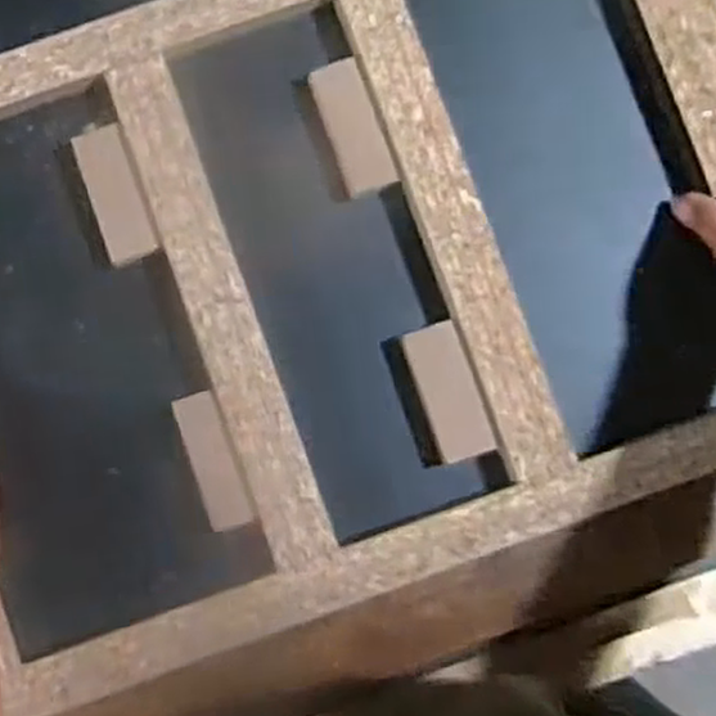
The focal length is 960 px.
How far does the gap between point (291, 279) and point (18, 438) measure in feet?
0.624

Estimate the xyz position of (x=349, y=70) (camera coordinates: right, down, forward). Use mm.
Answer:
(-6, -173, 578)

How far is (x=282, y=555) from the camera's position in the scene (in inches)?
21.66

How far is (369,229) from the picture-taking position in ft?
1.943

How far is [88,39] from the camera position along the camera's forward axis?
563 millimetres

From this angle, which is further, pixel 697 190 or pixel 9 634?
pixel 697 190

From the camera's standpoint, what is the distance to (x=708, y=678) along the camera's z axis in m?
1.476

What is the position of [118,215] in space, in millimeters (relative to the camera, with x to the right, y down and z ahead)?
(-143, -85, 566)

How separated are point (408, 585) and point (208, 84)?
32.3 centimetres

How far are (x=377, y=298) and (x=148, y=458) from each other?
0.554ft

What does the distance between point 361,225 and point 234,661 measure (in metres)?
0.269

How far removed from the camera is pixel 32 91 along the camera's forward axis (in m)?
0.564

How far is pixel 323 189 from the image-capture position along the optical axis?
1.942ft

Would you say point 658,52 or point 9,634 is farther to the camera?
point 658,52

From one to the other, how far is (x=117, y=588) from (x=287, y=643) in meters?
0.103

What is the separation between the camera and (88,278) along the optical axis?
575 mm

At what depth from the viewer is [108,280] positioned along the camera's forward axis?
0.575 m

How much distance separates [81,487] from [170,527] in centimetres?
5.9

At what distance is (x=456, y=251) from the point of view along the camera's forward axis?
57.1cm

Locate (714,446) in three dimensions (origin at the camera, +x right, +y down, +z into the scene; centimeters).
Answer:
(20.7, 5.2, 58.0)
